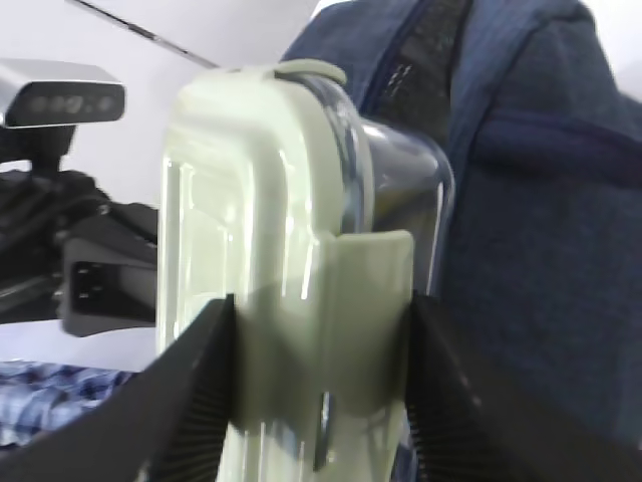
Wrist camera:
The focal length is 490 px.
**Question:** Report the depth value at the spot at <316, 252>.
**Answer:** Estimated at 94 mm.

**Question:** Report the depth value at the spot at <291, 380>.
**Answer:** Estimated at 99 mm.

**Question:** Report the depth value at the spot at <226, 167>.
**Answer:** Estimated at 114 mm.

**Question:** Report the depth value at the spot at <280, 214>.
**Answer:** Estimated at 101 mm.

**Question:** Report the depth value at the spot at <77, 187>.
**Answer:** Estimated at 247 mm.

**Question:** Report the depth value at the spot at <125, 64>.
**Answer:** Estimated at 806 mm.

